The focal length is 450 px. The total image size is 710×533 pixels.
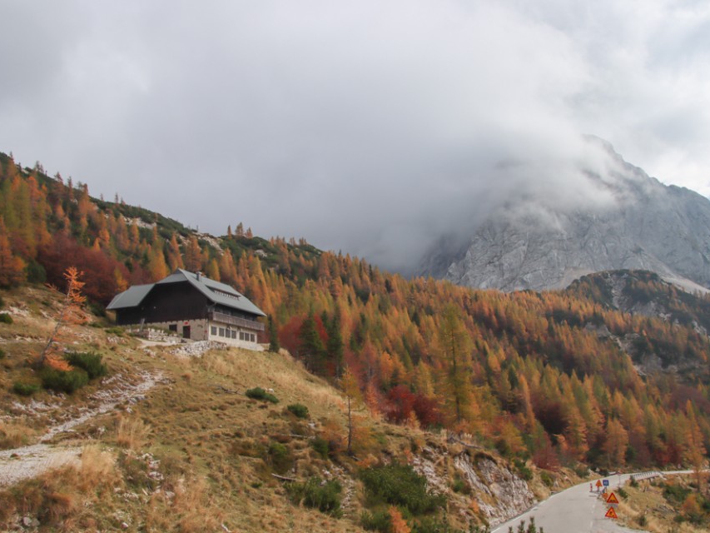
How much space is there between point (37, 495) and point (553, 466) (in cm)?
7079

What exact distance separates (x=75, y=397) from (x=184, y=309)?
33.7 meters

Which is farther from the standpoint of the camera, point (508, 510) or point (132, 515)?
point (508, 510)

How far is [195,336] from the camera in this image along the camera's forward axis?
56.6 m

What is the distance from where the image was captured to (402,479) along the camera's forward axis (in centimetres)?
2720

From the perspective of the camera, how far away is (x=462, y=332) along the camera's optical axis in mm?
56395

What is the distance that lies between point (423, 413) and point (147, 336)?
1344 inches

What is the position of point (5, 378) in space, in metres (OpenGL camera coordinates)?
(-18.30, -5.89, -24.24)

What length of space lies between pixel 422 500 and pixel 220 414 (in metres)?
13.2

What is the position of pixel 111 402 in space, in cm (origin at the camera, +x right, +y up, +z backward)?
(-1412, -794, -2673)

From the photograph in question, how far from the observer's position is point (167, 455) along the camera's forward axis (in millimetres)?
19578

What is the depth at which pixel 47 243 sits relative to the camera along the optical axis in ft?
257

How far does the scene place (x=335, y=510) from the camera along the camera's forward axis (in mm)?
22086

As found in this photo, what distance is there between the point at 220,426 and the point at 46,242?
70.4 m

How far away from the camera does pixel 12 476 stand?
14010 millimetres

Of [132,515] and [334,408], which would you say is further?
[334,408]

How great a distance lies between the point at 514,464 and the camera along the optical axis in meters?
42.8

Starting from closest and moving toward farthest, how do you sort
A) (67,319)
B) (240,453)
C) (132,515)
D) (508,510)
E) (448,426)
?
(132,515) → (240,453) → (67,319) → (508,510) → (448,426)

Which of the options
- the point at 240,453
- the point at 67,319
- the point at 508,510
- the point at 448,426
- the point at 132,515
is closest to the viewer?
the point at 132,515

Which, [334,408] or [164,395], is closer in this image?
[164,395]

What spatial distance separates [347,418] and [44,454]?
21.3m

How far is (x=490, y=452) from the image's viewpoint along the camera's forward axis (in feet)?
134

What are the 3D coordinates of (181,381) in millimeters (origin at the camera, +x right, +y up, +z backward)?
(-12674, -8446, -33413)
